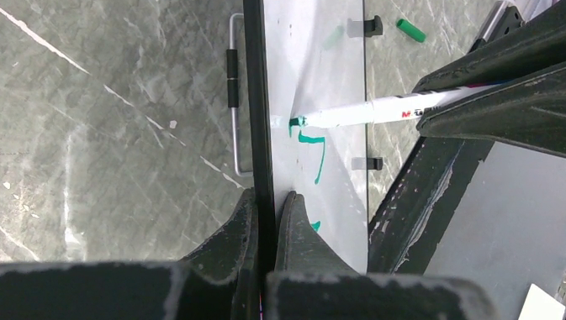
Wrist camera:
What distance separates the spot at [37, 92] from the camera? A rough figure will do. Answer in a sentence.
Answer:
Its depth is about 11 inches.
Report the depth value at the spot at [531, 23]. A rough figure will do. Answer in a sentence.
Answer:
The depth is 5 inches.
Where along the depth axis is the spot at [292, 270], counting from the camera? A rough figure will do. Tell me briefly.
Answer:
3 inches, roughly.
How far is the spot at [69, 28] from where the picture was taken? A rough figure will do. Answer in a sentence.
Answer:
Its depth is about 11 inches.
